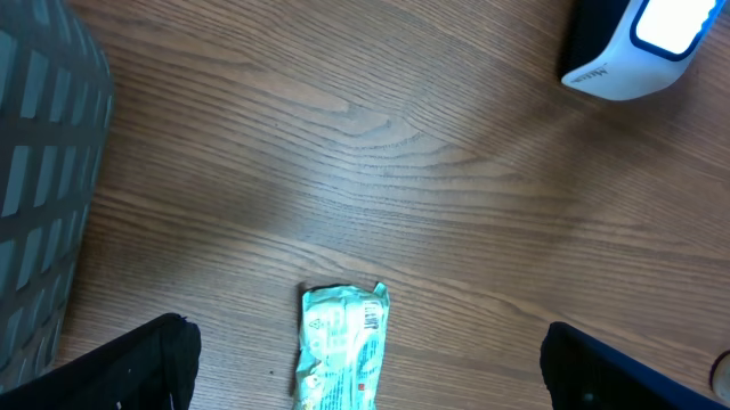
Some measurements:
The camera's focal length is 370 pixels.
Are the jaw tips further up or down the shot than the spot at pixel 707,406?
up
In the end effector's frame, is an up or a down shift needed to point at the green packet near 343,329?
down
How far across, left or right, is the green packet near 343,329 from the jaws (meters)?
left by 0.018 m
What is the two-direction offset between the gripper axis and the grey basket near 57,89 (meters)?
left by 0.130 m, up by 0.048 m
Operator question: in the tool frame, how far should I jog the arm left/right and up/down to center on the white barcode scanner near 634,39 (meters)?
right by 0.219 m, up by 0.063 m
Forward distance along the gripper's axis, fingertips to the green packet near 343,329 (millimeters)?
approximately 158 mm
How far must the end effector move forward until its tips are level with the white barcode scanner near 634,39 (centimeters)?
approximately 25.9 cm
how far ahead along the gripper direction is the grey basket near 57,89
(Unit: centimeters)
approximately 9.0 cm
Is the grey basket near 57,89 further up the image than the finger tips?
yes
